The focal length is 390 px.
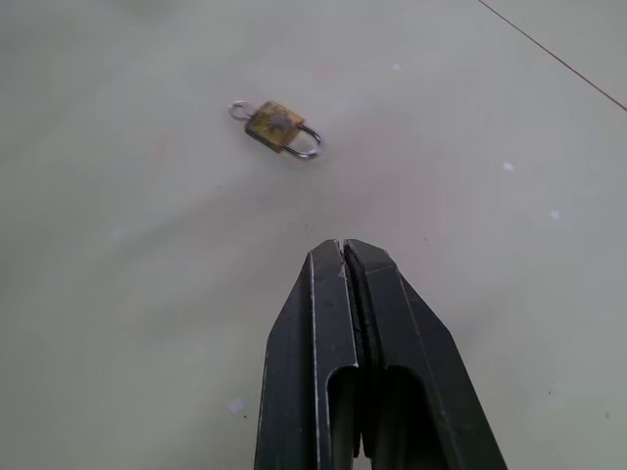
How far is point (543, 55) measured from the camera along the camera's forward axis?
0.26 metres

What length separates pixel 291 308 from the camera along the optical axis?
69mm

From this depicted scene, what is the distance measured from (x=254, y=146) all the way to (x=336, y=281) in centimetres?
14.8

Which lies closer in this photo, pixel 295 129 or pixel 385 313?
pixel 385 313

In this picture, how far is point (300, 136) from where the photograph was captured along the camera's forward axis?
21.1cm

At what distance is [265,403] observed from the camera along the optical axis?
5.6cm

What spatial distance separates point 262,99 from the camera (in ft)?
0.72

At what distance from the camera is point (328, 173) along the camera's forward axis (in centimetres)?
20.1

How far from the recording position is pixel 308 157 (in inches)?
8.07

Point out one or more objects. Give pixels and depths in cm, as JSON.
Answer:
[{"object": "lock", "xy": [277, 128], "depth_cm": 20.8}]

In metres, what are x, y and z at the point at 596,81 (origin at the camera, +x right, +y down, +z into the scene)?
(0.191, -0.102, 0.254)

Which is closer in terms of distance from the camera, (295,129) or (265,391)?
(265,391)

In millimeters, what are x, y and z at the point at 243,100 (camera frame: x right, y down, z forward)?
(-37, -77, 220)

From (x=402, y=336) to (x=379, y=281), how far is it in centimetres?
1.2

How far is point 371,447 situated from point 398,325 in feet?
0.07

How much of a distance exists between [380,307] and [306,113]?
6.84 inches

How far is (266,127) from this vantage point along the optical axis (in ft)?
0.68
